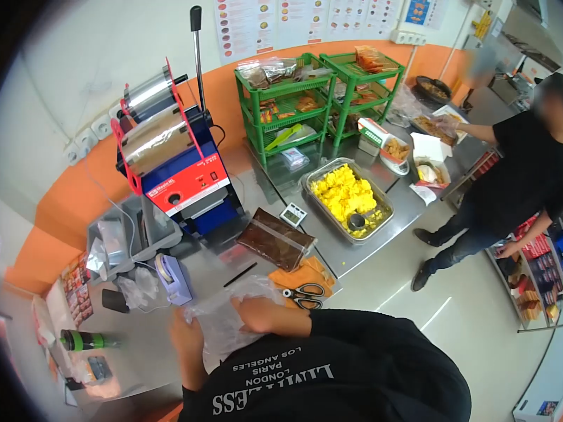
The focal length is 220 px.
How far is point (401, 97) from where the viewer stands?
94.2 cm

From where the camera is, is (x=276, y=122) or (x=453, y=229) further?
(x=453, y=229)

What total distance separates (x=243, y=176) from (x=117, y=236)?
0.653 metres

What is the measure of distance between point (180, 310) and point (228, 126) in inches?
28.24

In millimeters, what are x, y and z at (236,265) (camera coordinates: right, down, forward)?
(-238, 283, 1088)

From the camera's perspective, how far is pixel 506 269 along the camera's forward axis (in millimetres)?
1076

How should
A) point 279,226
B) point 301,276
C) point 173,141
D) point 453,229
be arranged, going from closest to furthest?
point 173,141, point 301,276, point 279,226, point 453,229

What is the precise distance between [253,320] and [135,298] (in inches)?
20.68

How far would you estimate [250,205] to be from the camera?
109.3cm

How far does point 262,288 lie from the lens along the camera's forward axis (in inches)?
18.38

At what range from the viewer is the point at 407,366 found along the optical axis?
18.2 centimetres

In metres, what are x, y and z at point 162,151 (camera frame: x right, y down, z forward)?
(-0.222, -0.108, 0.343)

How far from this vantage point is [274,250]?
2.170 ft

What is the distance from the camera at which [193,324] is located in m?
0.438

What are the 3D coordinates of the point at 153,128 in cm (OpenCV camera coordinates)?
(-23.0, -14.4, 31.3)

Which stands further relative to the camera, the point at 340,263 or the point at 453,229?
the point at 453,229

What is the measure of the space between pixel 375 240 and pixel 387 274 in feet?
3.784

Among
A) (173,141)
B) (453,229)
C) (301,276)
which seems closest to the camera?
(173,141)

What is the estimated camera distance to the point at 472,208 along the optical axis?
106.6 cm

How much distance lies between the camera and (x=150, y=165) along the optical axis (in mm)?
351

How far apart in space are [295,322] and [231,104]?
80.2cm

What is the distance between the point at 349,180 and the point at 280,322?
538mm
